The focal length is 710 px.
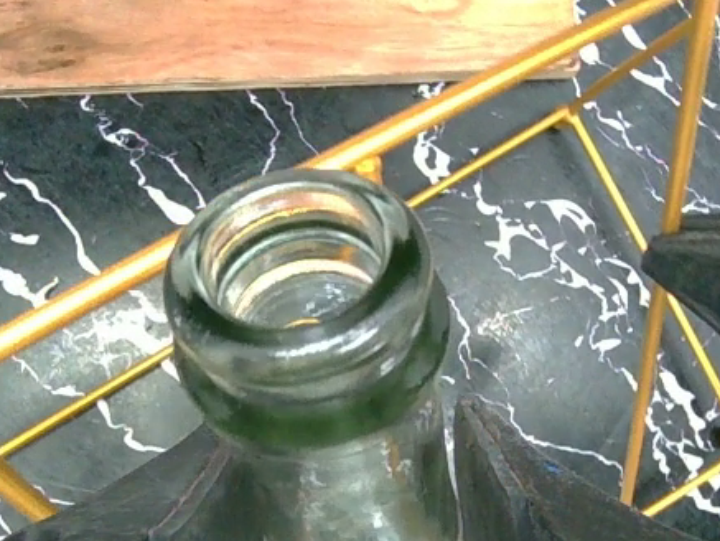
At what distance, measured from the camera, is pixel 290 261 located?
0.108 meters

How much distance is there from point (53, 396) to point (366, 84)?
0.202 metres

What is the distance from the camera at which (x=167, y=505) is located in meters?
0.085

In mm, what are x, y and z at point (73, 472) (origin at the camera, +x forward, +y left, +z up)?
(305, 124, -88)

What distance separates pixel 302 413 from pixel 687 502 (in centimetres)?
34.0

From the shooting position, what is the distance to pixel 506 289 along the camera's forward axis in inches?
13.92

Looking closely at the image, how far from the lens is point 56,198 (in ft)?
1.036

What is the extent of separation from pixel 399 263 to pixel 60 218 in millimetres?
260

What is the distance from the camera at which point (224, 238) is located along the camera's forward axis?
0.102 metres

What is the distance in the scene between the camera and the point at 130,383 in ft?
1.028

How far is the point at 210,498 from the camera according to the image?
0.092 meters

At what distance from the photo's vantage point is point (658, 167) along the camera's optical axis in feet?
1.238

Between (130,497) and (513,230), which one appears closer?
(130,497)

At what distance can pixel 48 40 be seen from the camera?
31.0 cm

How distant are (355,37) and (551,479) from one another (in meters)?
0.281

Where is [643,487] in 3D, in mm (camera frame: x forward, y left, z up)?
(357, -147, -112)

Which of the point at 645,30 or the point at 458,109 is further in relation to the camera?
the point at 645,30

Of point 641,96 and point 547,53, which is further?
point 641,96

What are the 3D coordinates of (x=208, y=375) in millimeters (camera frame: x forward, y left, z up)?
(91, 19, -13)

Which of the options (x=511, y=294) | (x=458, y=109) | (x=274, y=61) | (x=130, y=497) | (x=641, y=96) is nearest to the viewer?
(x=130, y=497)

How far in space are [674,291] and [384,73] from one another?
18.7cm

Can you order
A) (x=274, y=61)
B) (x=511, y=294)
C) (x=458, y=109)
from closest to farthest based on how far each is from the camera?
(x=458, y=109) → (x=274, y=61) → (x=511, y=294)

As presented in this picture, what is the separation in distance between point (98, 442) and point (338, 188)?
9.75 inches
